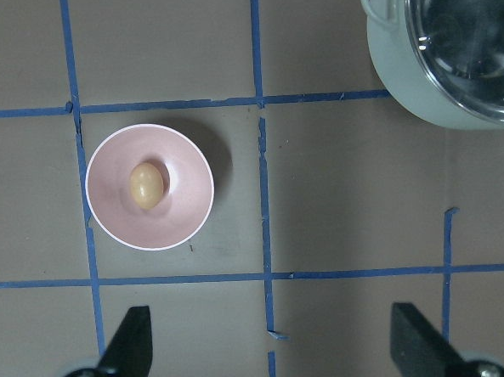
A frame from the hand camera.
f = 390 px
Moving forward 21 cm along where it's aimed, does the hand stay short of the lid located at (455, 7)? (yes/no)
yes
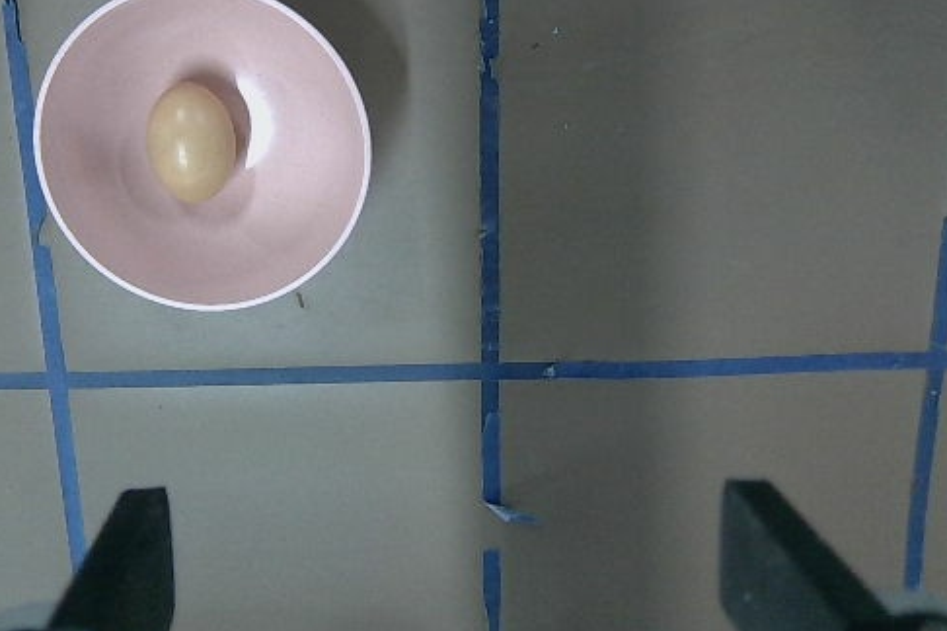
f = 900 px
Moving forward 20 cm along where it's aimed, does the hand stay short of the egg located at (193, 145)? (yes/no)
yes
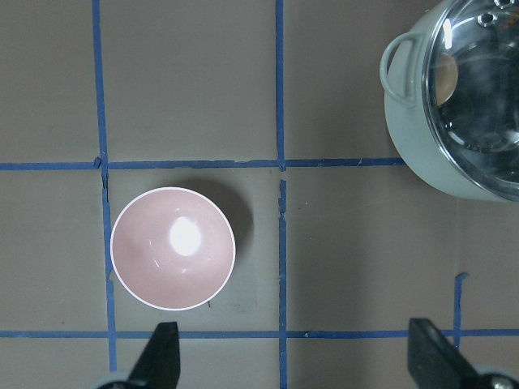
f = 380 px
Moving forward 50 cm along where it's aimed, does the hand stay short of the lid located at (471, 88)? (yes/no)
no
